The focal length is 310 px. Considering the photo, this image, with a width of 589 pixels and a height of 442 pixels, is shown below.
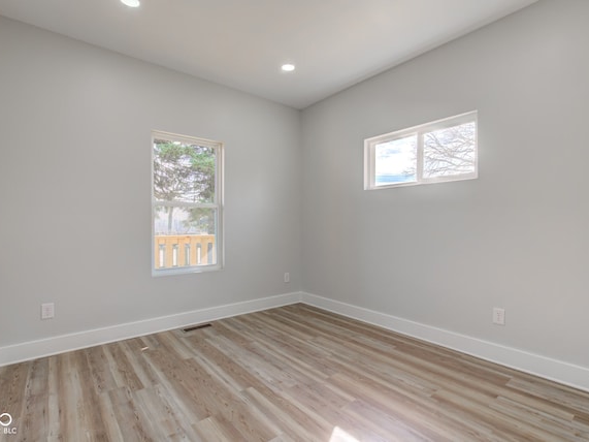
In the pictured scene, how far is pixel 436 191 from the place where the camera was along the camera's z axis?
2.93 m

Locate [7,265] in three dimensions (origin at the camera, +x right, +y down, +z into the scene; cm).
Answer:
(-234, 37, 256)

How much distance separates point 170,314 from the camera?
3383 millimetres

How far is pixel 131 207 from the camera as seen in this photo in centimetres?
313

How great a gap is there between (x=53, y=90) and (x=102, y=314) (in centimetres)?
207

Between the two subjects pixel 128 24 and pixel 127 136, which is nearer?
pixel 128 24

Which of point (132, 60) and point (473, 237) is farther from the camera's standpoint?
point (132, 60)

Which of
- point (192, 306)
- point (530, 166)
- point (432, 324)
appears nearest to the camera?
point (530, 166)

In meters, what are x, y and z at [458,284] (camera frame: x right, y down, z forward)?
(1.49, 0.57, 2.77)

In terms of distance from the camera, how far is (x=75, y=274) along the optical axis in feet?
9.30

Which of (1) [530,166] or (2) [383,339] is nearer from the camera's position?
(1) [530,166]

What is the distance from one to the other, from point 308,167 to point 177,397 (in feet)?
10.5

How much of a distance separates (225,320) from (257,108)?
2716 millimetres

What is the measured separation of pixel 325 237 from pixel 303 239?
463 millimetres

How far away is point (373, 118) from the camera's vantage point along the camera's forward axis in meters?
3.50

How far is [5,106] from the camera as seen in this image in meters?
2.56

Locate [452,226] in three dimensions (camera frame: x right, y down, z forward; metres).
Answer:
(1.45, 0.05, 2.81)

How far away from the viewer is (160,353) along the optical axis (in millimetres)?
2736

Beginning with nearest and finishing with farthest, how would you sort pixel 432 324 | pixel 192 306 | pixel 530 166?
pixel 530 166, pixel 432 324, pixel 192 306

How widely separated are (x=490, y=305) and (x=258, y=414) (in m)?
2.04

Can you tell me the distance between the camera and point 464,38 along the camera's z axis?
271 cm

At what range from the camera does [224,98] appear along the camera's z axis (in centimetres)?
380

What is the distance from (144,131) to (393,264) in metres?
2.97
